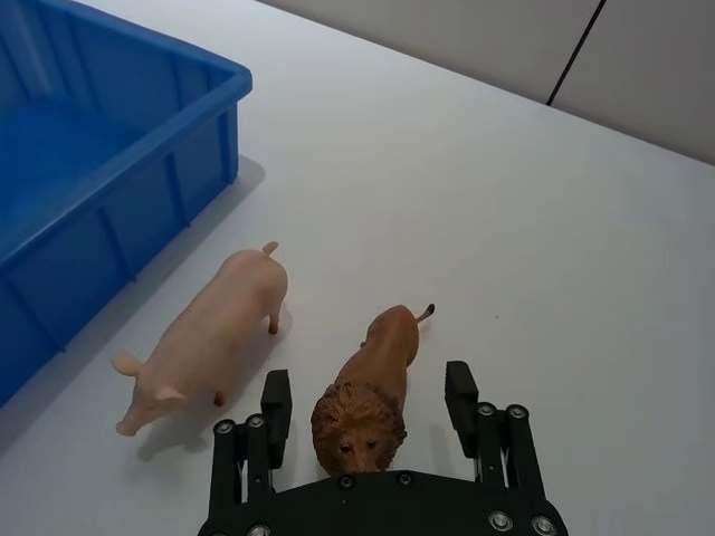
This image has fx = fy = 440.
closer to viewer pixel (207, 208) vs pixel (604, 441) - Pixel (604, 441).
pixel (580, 480) z distance from camera - 0.21 m.
camera-to-pixel (526, 348) distance - 0.25 m.
pixel (580, 480) ↔ pixel (35, 438) distance - 0.24 m.
pixel (35, 438) depth value - 0.18 m.
